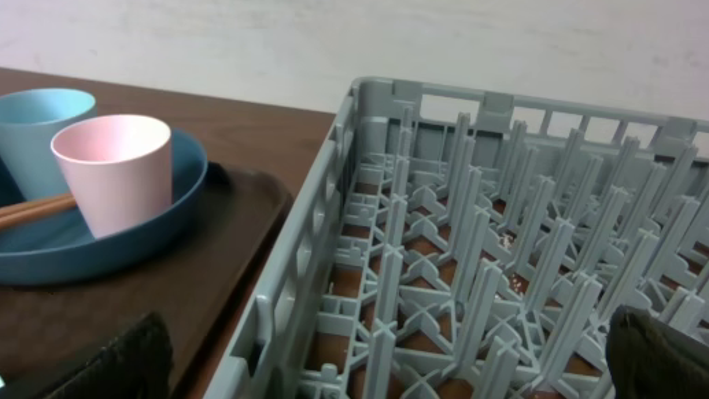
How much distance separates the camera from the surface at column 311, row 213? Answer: It's about 0.264 metres away.
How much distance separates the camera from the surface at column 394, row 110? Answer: It's about 0.442 metres away.
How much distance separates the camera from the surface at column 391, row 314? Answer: It's about 0.258 metres away.
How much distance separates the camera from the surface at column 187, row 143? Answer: It's about 0.398 metres away.
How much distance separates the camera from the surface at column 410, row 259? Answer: It's about 0.349 metres away.
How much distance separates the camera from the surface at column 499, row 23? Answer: It's about 0.515 metres away.
